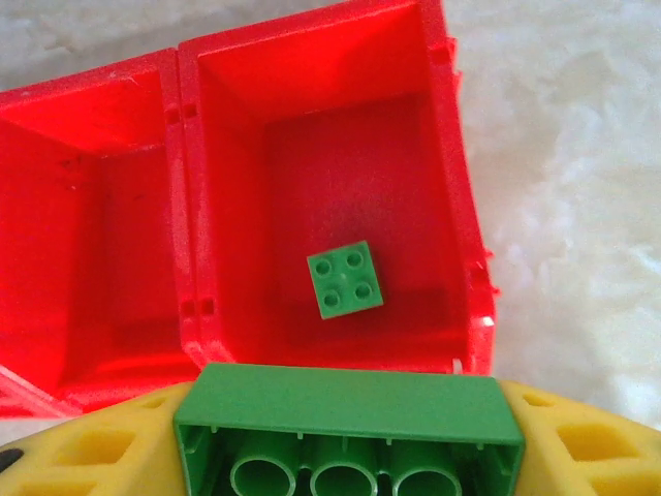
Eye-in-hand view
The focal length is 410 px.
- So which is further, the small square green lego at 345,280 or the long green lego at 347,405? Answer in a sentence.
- Of the two, the small square green lego at 345,280 and the long green lego at 347,405, the farther is the small square green lego.
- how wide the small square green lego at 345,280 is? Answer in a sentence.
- In reality, the small square green lego at 345,280 is 3.1 cm wide.
